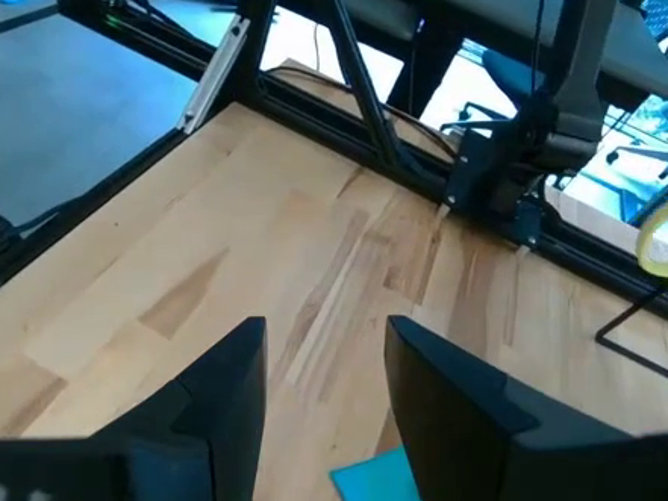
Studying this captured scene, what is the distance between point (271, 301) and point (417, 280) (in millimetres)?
170

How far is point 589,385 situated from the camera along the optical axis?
0.518 metres

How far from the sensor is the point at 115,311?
0.381m

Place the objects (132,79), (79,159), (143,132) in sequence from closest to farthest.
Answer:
(79,159)
(143,132)
(132,79)

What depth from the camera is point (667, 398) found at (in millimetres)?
546

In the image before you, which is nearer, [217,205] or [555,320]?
[217,205]

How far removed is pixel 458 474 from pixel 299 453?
31.1 cm

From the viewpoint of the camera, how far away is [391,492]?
0.362 meters

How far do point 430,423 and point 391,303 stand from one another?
417 millimetres

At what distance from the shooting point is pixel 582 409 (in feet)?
1.614

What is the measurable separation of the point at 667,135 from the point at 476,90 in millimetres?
1282

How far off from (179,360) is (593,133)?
0.472 m

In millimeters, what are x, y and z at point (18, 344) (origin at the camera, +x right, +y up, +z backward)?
(-230, -69, -334)

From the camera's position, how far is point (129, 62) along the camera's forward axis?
7.182 feet

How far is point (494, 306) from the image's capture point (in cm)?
55.0

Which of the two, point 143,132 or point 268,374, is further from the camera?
point 143,132

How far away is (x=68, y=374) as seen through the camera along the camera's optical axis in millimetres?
333

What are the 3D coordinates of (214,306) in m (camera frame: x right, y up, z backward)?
(-0.105, -0.049, -0.419)

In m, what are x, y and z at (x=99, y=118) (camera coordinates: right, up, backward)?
(-0.926, 0.520, -1.844)

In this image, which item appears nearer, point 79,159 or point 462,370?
point 462,370

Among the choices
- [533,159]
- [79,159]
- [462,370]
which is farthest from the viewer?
[79,159]

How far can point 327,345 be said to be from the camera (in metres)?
0.434

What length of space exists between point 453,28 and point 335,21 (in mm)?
380
